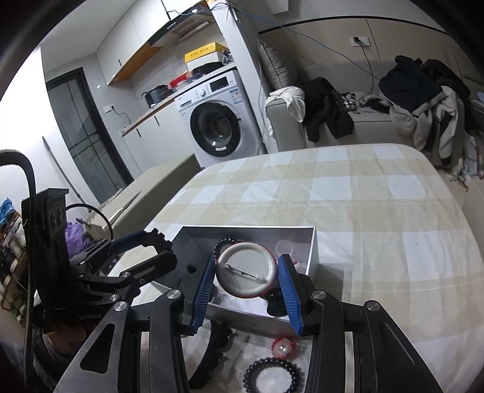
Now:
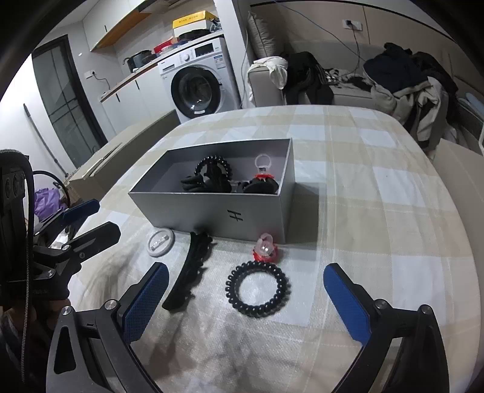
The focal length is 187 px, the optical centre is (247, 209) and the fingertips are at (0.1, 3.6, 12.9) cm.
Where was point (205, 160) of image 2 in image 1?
[224, 241]
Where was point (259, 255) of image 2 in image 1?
[276, 355]
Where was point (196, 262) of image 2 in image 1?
[217, 352]
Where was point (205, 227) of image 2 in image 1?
[226, 319]
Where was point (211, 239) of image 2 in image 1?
[232, 330]
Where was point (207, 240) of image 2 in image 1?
[228, 331]
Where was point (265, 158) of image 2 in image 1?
[287, 244]
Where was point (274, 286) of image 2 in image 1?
[289, 380]
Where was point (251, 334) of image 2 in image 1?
out of view
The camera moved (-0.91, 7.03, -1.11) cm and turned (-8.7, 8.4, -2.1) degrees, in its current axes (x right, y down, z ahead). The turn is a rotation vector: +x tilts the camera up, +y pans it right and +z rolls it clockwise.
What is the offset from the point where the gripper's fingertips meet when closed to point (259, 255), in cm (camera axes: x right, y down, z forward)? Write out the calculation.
In image 1: (276, 355)
Lens distortion: too large to triangulate
Depth by eye ≈ 16.3 cm
Right of the camera = (x − centre x) × depth ÷ focal length = (259 − 247) × 16.3 ÷ 187 = 1.0 cm
Down from the camera = (y − centre y) × depth ÷ focal length = (255 − 209) × 16.3 ÷ 187 = 4.0 cm
From the fingertips = (right, down, depth) − fingertips = (1.0, 4.0, 16.3) − (0.1, 3.6, 12.9) = (0.9, 0.4, 3.4) cm
Between the fingers? no
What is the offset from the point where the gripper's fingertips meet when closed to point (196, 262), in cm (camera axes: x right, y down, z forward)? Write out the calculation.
In image 1: (217, 352)
Lens distortion: too large to triangulate
Depth by eye ≈ 17.3 cm
Right of the camera ≈ -5.0 cm
Down from the camera ≈ 5.2 cm
From the fingertips = (right, down, depth) − fingertips = (-5.0, 5.2, 17.3) − (0.1, 3.6, 12.9) = (-5.1, 1.6, 4.4) cm
Between the fingers? no
